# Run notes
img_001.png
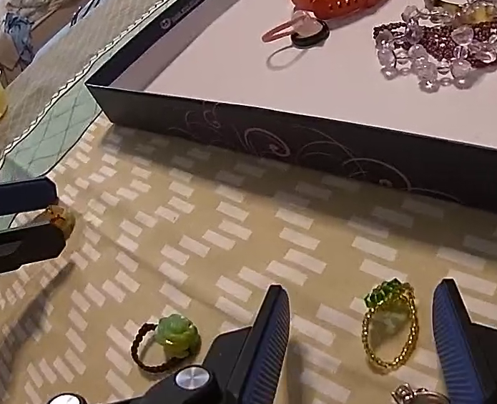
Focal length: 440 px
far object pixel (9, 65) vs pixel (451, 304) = Pixel (9, 65).
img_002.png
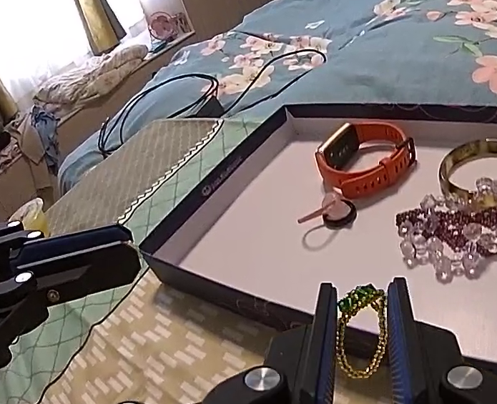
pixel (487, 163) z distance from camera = 0.258 metres.
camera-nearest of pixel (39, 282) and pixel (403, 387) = Pixel (403, 387).
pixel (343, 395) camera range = 0.186 metres.
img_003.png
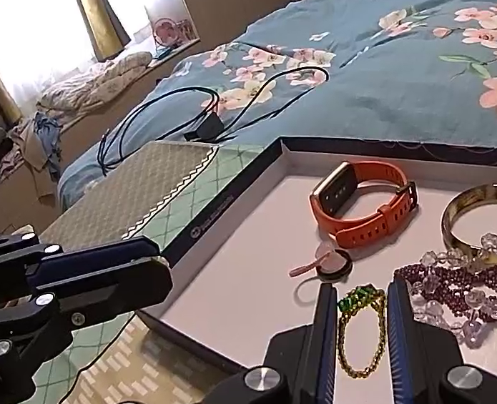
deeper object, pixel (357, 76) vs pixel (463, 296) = Pixel (357, 76).
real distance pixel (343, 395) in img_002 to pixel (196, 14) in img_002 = 2.605 metres.
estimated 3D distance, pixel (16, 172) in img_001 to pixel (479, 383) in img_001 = 0.314 metres.
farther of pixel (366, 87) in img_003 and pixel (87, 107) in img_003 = Pixel (87, 107) in img_003.
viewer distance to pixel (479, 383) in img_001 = 0.070 metres.
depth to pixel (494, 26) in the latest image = 0.577 metres.
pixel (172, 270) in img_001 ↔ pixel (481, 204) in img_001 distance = 0.118 metres.
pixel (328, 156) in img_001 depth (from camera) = 0.159 metres.
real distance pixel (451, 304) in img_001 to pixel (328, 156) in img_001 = 0.076 metres.
